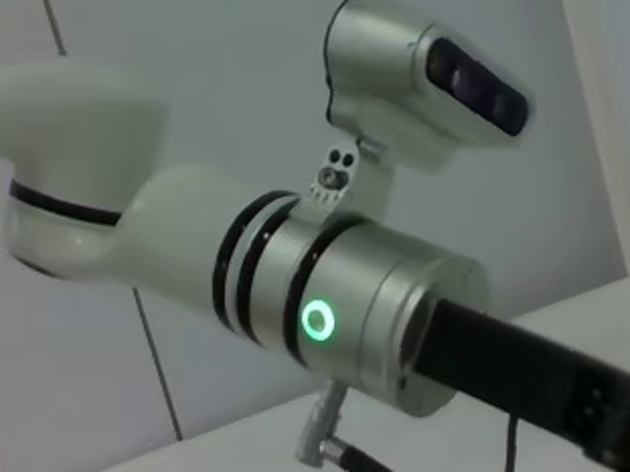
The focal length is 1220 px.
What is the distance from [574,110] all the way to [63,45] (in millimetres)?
386

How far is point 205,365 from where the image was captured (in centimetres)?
84.9

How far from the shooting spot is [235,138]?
2.731 feet

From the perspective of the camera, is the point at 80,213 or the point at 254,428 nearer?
the point at 80,213

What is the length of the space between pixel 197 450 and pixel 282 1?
0.30 metres

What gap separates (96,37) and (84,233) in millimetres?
346

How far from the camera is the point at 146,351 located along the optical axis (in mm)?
829

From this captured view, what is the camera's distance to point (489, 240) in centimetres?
91.9

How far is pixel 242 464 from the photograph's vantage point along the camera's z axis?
75.8 centimetres

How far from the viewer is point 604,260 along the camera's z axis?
95.7cm

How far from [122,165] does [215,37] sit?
0.36 metres

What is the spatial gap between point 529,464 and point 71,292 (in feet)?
1.06

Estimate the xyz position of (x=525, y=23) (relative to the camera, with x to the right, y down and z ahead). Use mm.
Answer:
(156, -157, 899)

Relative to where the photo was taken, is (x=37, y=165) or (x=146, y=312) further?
(x=146, y=312)

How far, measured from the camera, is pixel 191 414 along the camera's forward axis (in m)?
0.85

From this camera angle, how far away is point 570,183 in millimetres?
934

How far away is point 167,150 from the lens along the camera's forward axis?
815 mm

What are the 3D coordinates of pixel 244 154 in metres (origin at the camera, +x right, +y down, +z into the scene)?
(-0.049, -0.056, 0.836)

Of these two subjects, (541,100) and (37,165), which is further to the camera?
(541,100)

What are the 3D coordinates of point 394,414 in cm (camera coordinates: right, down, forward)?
(5.0, 11.2, 77.7)

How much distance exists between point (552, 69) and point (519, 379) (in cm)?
56.1
